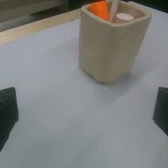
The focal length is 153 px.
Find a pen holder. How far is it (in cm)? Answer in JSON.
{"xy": [112, 38], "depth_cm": 19.4}
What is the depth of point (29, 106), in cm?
23.2
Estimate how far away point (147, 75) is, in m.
0.282
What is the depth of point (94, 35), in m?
0.211
